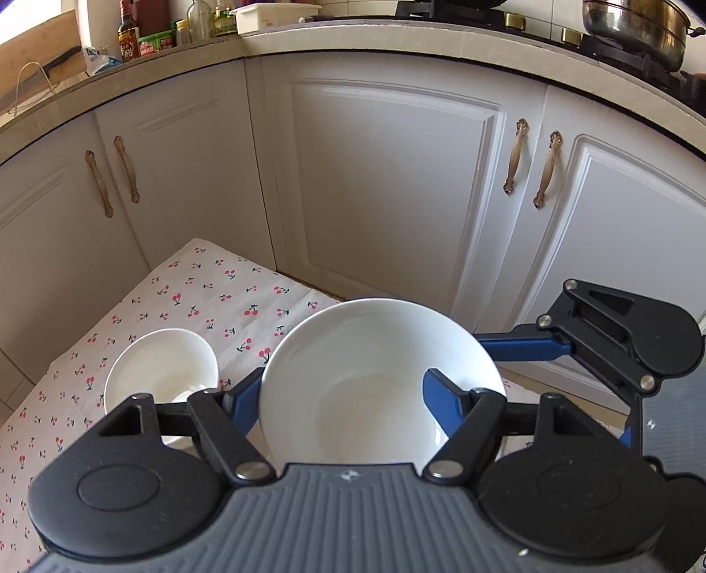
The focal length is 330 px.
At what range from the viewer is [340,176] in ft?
2.291

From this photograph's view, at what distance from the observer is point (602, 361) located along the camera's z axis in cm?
11.0

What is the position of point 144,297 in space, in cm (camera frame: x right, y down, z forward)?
(-25.9, 0.1, 35.9)

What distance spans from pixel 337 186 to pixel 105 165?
19.74 inches

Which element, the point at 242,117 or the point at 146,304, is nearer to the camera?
the point at 146,304

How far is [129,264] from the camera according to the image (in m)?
0.571

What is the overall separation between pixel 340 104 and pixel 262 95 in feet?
0.700

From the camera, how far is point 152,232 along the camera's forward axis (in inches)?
23.32

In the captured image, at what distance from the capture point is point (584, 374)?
2.158 feet

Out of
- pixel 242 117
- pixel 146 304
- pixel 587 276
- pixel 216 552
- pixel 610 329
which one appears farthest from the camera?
pixel 242 117

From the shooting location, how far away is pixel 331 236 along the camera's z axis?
838 millimetres

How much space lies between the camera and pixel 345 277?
91.6cm

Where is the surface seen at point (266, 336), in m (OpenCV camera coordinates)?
(-0.081, 0.039, 0.313)

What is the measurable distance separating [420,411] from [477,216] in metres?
0.518

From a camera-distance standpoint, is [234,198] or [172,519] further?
[234,198]

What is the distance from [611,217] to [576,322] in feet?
1.504

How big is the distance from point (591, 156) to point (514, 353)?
0.450m

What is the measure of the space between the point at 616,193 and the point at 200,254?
643mm

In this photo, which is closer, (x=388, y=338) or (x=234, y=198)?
(x=388, y=338)

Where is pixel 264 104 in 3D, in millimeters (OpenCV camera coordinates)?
(-198, -449, 656)

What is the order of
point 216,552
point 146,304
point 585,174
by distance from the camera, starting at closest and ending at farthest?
1. point 216,552
2. point 146,304
3. point 585,174

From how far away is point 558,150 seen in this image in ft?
1.332

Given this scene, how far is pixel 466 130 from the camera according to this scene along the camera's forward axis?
1.597 feet
